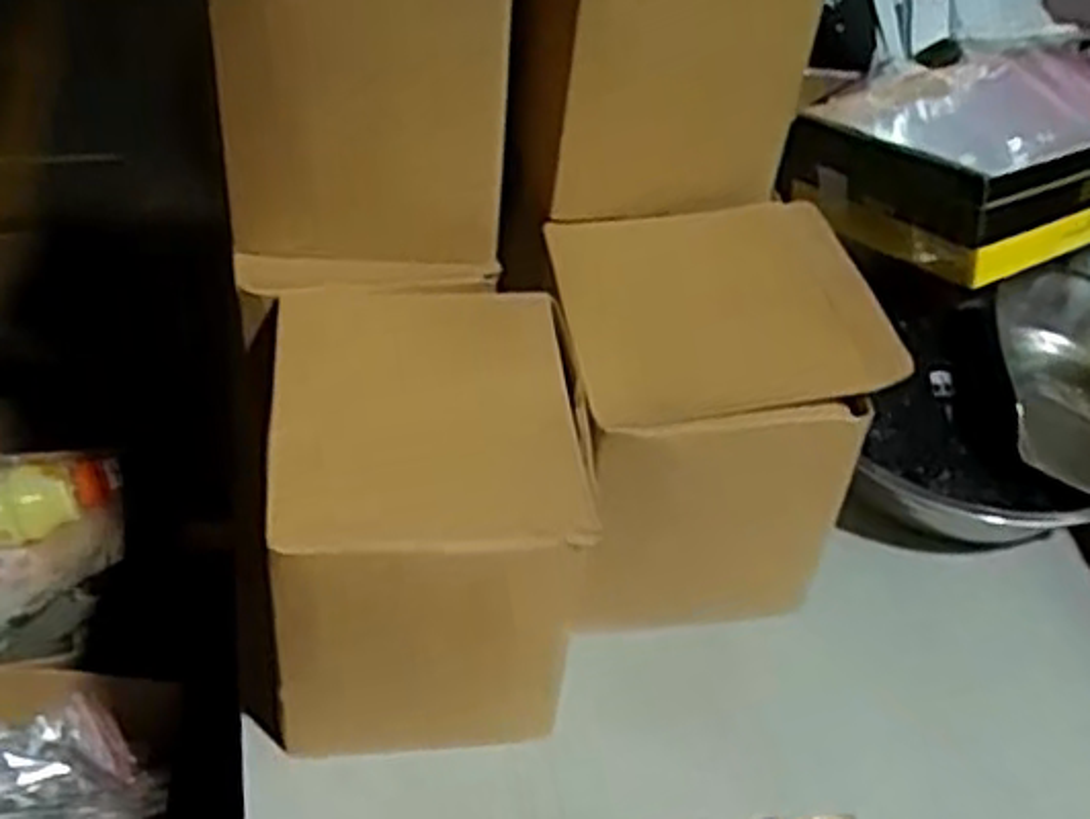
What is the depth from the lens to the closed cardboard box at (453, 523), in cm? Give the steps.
Edge pixels: (427, 292), (427, 749)
Physical span across the line of sight ≈ 23.9 cm
Span in pixels = 749 - 292 = 457 px
Focal length ≈ 1150 px
Depth = focal length × physical span / span in pixels = 1150 × 23.9 / 457 = 60.1 cm
